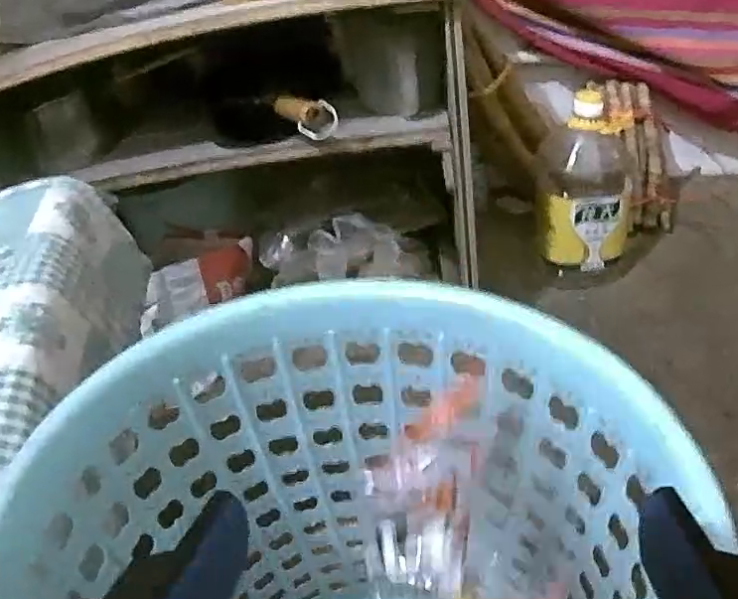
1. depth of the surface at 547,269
about 104.3 cm
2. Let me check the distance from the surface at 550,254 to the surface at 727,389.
about 37.3 cm
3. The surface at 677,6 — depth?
about 91.5 cm
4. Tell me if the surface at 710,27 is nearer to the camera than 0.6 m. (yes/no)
no
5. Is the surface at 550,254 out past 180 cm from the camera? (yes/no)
no
